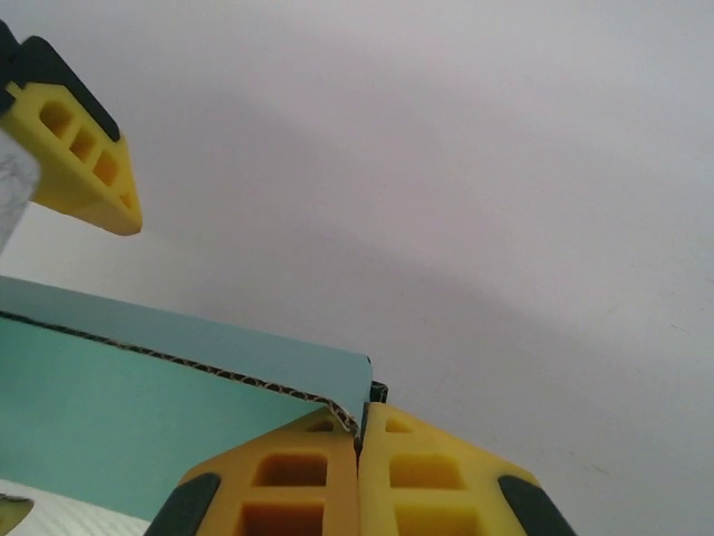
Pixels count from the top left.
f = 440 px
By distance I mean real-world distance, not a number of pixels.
**The point at (123, 207) is how far from the point at (476, 132)? Tell me briefly.**
That's roughly 7.9 inches.

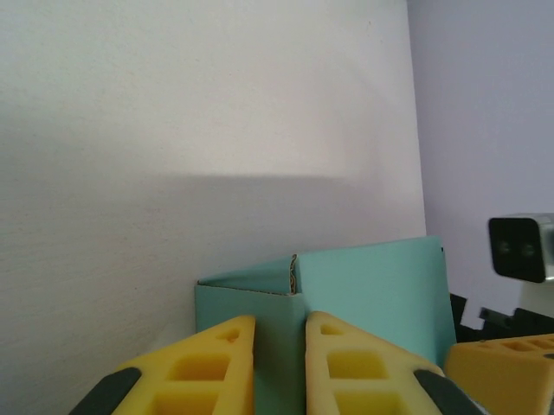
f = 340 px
**The box at (372, 285) is how far from the point at (218, 316)? Tell me briefly.**
That's roughly 2.5 inches.

